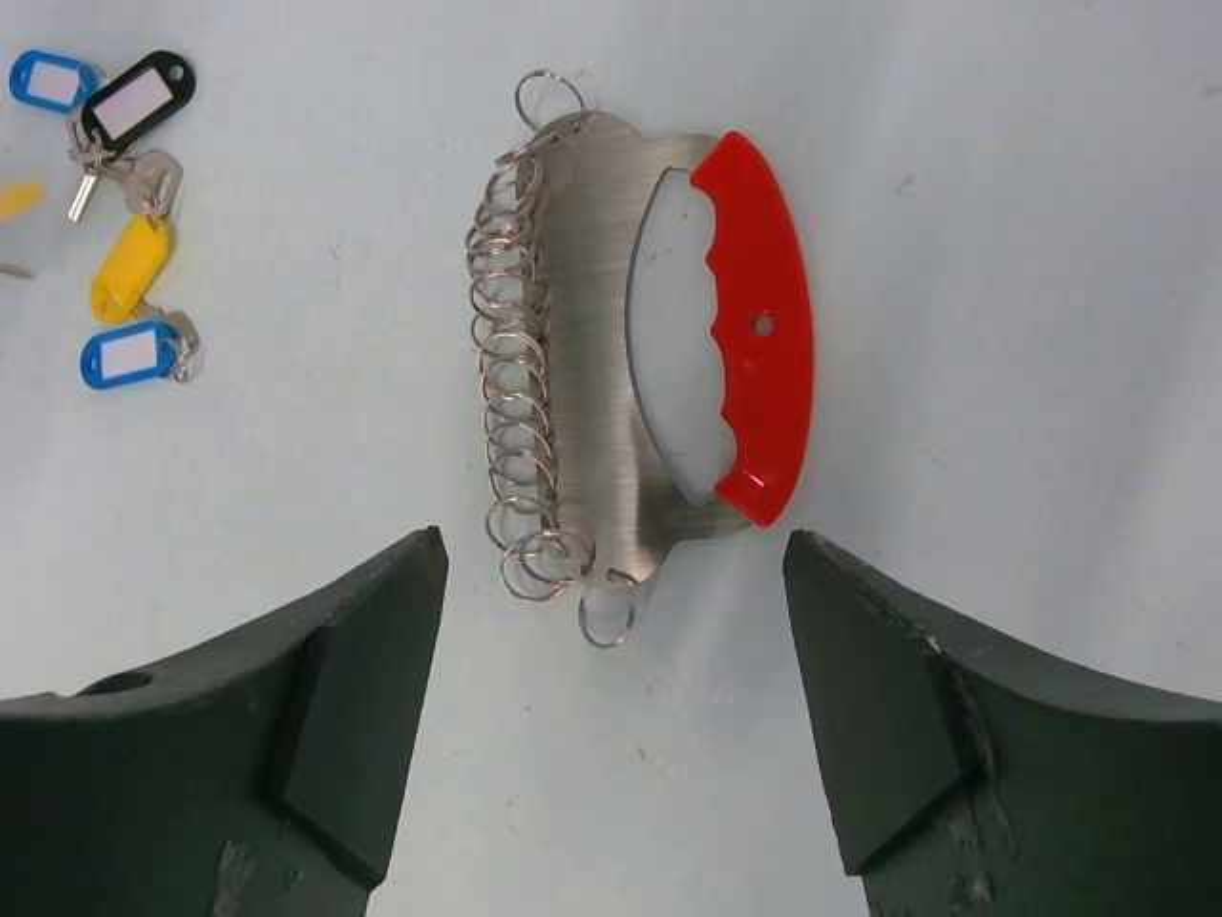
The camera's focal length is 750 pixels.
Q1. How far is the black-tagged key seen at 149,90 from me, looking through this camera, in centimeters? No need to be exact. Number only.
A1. 28

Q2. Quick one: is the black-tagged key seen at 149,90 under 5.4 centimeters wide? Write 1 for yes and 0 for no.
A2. 1

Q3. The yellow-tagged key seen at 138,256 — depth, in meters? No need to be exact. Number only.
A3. 0.28

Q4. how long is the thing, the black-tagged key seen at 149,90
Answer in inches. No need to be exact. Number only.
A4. 2

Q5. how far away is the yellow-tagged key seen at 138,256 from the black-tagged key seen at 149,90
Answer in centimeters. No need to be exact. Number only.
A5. 6

